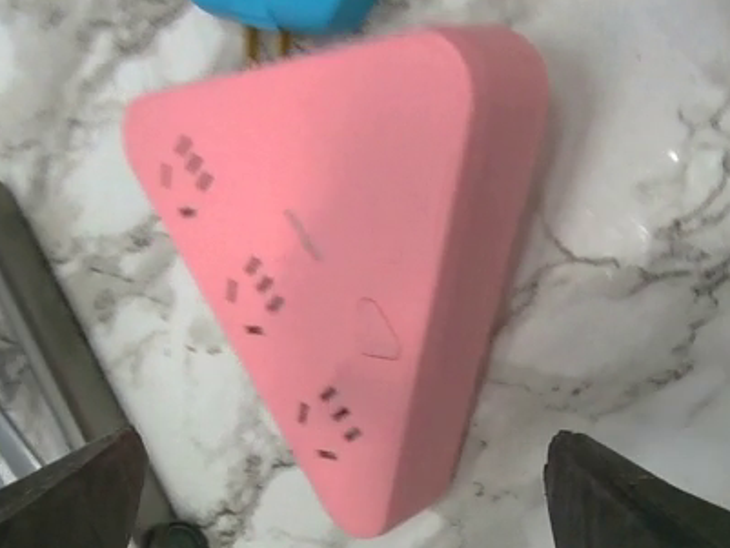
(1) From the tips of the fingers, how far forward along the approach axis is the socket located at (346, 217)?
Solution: About 0.053 meters
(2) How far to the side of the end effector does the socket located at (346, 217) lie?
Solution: Left 0.001 meters
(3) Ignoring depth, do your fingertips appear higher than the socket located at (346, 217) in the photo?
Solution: No
